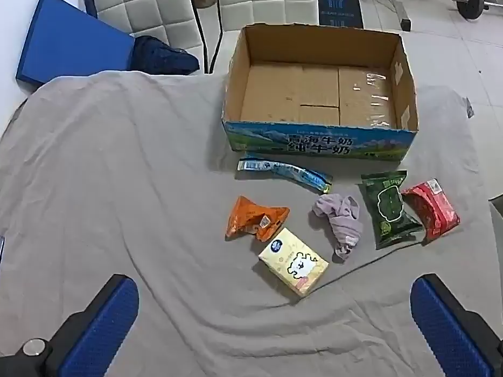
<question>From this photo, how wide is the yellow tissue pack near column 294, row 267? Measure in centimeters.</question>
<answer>It's about 6.2 centimeters across.</answer>
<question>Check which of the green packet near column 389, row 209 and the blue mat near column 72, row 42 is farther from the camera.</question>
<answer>The blue mat is more distant.</answer>
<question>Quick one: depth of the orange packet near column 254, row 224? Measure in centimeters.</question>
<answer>Maybe 49.7 centimeters.</answer>
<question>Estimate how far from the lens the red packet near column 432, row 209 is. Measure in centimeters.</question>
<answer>48.3 centimeters or so.</answer>
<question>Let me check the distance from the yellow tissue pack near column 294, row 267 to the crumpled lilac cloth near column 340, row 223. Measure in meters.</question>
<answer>The distance is about 0.097 meters.</answer>
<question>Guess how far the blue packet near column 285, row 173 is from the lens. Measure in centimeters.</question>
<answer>Roughly 53.3 centimeters.</answer>
